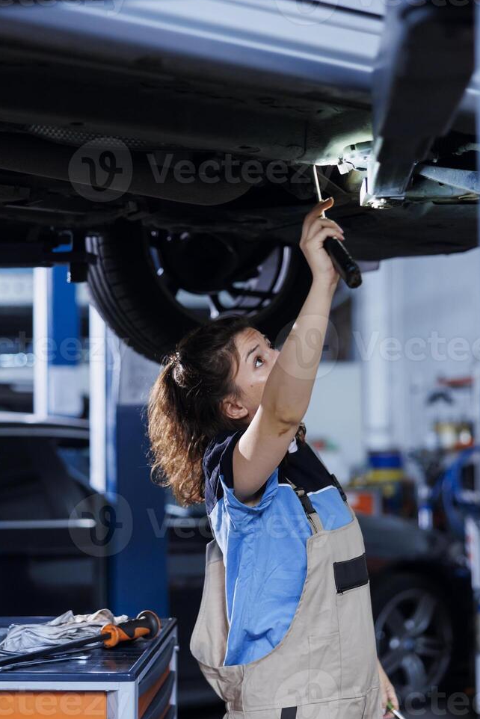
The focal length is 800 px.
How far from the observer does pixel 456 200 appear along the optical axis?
1.79 meters

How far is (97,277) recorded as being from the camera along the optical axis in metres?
2.42

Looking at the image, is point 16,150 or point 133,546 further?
point 133,546

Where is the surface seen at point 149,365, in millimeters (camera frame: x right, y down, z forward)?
(-344, 24, 3012)

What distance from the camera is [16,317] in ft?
36.3

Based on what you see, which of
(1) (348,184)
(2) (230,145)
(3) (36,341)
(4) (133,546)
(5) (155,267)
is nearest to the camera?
(2) (230,145)

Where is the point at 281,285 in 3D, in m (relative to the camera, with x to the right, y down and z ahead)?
(0.13, -0.24, 2.57)

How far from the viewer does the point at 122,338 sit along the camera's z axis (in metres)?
2.51

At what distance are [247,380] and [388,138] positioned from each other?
0.67 m

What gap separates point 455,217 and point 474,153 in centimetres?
38

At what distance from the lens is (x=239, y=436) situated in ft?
4.93

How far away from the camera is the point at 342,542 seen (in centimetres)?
152

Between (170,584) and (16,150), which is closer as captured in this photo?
(16,150)

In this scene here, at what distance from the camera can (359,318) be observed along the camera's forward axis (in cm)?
1290

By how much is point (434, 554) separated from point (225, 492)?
8.47 ft

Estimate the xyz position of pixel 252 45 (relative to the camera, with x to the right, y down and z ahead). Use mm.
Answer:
(17, -441, 1118)

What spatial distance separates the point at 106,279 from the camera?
7.80 ft

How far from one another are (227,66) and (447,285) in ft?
33.9

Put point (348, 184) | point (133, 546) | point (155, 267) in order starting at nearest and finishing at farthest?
point (348, 184), point (155, 267), point (133, 546)

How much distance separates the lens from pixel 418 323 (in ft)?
40.0

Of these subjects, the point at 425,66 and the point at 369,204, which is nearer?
the point at 425,66

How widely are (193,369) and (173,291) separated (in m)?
0.96

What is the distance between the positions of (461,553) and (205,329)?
2.66m
